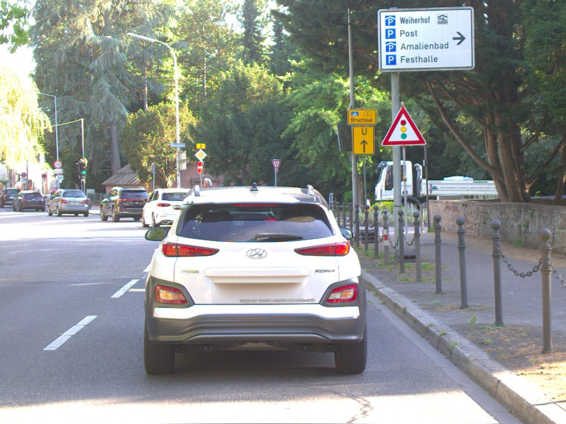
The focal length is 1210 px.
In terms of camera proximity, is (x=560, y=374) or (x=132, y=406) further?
(x=560, y=374)

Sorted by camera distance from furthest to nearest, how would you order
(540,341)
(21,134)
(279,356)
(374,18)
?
(21,134) > (374,18) > (540,341) > (279,356)

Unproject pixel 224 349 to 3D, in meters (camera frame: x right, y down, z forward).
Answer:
(-0.46, 1.09, 9.63)

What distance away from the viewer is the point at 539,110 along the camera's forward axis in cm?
2969

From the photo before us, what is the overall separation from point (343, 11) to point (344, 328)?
24717 mm

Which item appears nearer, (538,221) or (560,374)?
(560,374)

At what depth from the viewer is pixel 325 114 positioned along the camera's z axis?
66.7 metres

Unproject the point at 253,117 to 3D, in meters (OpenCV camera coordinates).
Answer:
(-1.71, -5.48, 70.49)

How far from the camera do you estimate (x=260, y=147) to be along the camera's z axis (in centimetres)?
6991

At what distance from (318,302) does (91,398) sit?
187 cm

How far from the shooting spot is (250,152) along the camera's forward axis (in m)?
69.4

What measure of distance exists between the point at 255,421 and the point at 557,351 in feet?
10.5

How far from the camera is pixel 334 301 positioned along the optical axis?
9.38 meters

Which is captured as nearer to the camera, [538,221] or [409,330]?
[409,330]

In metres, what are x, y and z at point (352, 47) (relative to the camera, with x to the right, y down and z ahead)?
(2.02, -4.75, 35.22)

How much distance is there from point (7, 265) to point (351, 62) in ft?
40.6

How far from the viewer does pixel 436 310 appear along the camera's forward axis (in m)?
14.4

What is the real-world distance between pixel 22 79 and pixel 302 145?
28.9 metres

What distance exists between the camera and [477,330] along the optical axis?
39.8 feet

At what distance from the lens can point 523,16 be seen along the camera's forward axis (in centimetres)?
2938

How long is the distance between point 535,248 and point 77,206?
1838 inches

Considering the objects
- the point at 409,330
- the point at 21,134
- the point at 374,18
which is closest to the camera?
the point at 409,330

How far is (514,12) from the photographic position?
97.8ft
